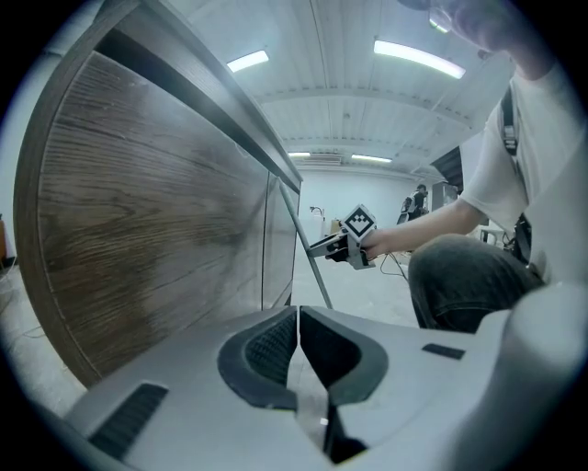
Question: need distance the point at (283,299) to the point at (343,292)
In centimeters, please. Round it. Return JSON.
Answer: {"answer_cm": 68}

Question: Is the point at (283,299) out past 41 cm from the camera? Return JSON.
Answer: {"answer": true}

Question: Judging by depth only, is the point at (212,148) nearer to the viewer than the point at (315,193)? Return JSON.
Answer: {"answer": true}

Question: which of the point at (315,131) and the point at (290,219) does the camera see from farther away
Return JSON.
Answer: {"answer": "point at (315,131)"}

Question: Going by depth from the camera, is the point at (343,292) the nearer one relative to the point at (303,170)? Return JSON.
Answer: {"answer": true}

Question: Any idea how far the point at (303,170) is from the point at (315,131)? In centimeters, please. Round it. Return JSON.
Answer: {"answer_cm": 188}

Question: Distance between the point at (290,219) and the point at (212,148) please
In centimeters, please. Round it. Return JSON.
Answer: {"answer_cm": 47}

